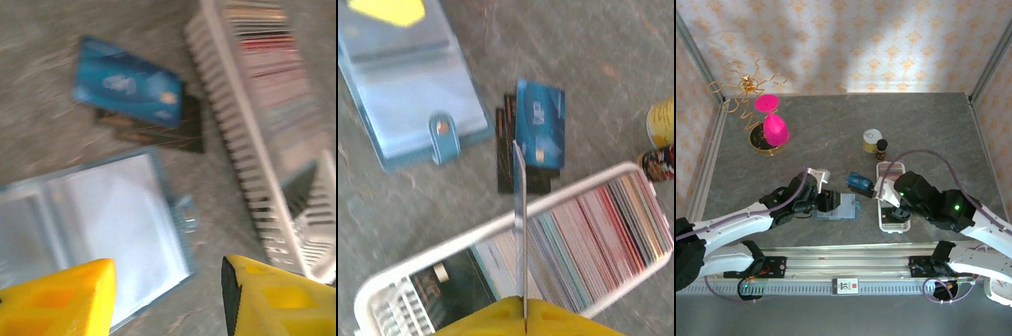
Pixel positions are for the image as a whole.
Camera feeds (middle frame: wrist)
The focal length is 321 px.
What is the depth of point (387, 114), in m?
0.263
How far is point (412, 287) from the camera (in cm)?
25.6
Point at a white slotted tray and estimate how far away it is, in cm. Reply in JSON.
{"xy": [386, 320], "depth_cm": 24.6}
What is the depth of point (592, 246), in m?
0.269
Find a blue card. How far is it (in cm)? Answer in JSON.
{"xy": [540, 123], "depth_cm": 32.4}
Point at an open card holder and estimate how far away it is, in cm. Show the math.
Location: (403, 82)
Edges: (350, 92), (459, 47)
Size in the image = √((459 − 350)² + (92 − 47)²) = 118 px
Real size ≈ 10.3 cm
Distance = focal length × real size / size in the image = 321 × 10.3 / 118 = 28.0 cm
